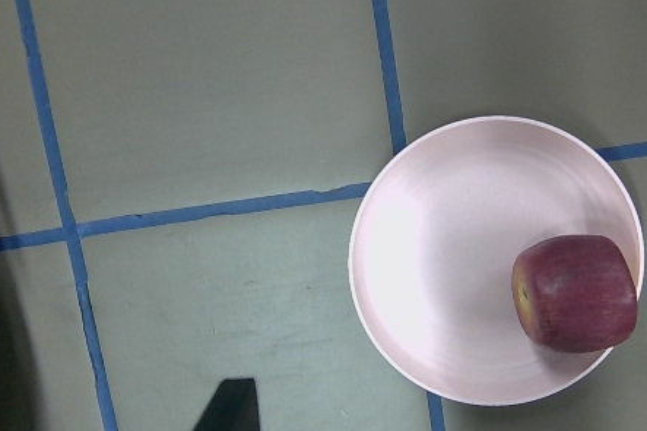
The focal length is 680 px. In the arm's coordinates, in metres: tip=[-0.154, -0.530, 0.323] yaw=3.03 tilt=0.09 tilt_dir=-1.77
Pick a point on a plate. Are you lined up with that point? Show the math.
Plate: at (431, 260)
Spot straight below the gripper: (437, 233)
Error right in the image ≈ -0.005 m
Error up in the image ≈ -0.020 m
Image right, in the arm's axes = (cos(yaw), sin(yaw)) = (cos(3.03), sin(3.03)) = (-0.994, 0.111)
Image up, in the arm's axes = (-sin(yaw), cos(yaw)) = (-0.111, -0.994)
Move = error right × image right + error up × image up = -0.005 × (-0.994, 0.111) + (-0.020) × (-0.111, -0.994) = (0.007, 0.019) m
Goal = tip + move = (-0.154, -0.530) + (0.007, 0.019) = (-0.147, -0.511) m
Distance to move = √(0.007² + 0.019²) = 0.02025 m
Lined up (within 0.02 m)? 0.02025 ≥ 0.02, so no
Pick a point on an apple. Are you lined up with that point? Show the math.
Apple: at (574, 294)
Spot straight below the gripper: (437, 233)
Error right in the image ≈ 0.080 m
Error up in the image ≈ -0.029 m
Image right, in the arm's axes = (cos(yaw), sin(yaw)) = (cos(3.03), sin(3.03)) = (-0.994, 0.111)
Image up, in the arm's axes = (-sin(yaw), cos(yaw)) = (-0.111, -0.994)
Move = error right × image right + error up × image up = 0.080 × (-0.994, 0.111) + (-0.029) × (-0.111, -0.994) = (-0.076, 0.038) m
Goal = tip + move = (-0.154, -0.530) + (-0.076, 0.038) = (-0.230, -0.492) m
Distance to move = √((-0.076)² + 0.038²) = 0.085 m
Lined up (within 0.02 m)? 0.085 ≥ 0.02, so no
